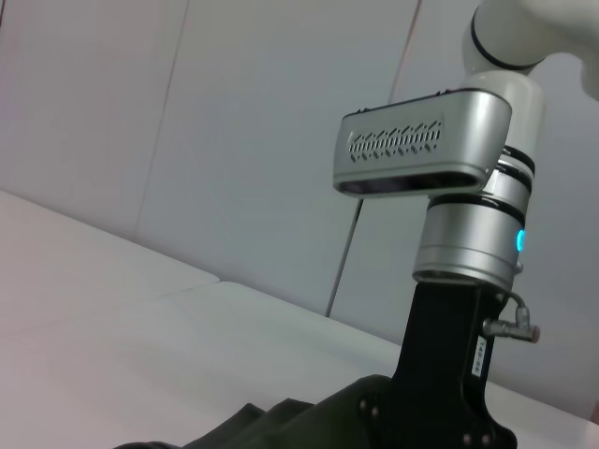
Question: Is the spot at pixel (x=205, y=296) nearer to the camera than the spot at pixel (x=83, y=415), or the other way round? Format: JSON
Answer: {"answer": "spot at pixel (x=83, y=415)"}

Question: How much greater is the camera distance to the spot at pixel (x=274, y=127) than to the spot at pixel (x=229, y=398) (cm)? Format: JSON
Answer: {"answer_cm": 31.8}

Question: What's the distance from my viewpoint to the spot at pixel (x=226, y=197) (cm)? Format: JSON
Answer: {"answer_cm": 87.4}

